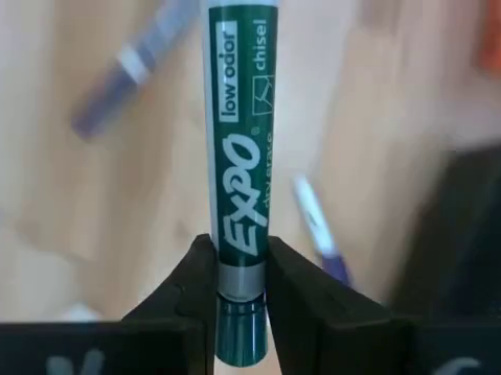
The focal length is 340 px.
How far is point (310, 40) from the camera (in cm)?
20.5
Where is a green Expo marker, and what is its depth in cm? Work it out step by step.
Location: (241, 124)
Opposite edges: (209, 183), (270, 183)
Size in the image = 270 - 209 = 61 px
Real size ~ 1.5 cm
Distance = focal length * real size / size in the image = 340 * 1.5 / 61 = 8.4 cm
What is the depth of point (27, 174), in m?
0.21
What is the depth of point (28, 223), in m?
0.21
